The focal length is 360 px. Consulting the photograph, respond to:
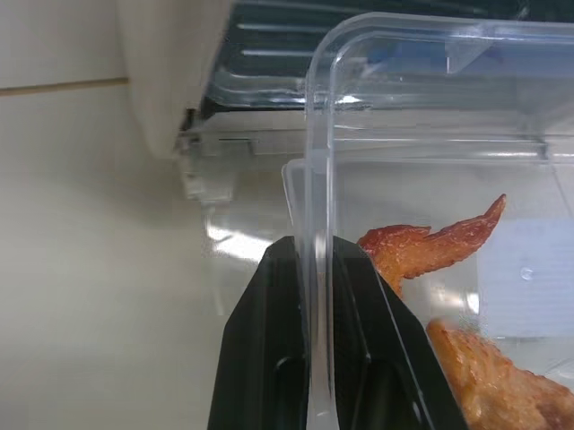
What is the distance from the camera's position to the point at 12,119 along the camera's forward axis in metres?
0.15

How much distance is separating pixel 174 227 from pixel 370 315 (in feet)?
0.39

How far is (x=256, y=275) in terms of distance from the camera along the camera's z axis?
0.07m

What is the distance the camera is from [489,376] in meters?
0.11

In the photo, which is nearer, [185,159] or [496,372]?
[496,372]

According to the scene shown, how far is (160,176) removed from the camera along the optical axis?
0.16 m

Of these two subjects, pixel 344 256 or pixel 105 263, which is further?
pixel 105 263

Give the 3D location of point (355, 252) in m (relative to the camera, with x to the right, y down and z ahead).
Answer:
(0.015, 0.008, 0.080)

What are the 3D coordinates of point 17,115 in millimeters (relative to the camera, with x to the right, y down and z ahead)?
(-119, -45, 154)

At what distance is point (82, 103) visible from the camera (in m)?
0.16

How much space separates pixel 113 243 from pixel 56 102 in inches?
2.77

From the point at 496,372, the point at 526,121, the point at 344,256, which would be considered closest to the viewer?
the point at 344,256

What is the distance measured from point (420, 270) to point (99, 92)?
0.522 feet

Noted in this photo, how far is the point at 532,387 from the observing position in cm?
11.8

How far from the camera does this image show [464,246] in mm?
122

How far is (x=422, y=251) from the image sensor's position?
0.12 m

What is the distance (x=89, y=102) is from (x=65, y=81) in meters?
0.01

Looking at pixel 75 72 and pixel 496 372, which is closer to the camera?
pixel 496 372

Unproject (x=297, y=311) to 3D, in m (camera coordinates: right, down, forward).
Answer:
(0.002, 0.017, 0.064)

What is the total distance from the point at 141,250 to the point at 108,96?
0.07 metres

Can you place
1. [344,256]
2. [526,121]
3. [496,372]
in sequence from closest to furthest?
[344,256]
[496,372]
[526,121]

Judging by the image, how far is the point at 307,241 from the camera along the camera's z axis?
88 millimetres

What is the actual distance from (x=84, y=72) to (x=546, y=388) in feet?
0.75
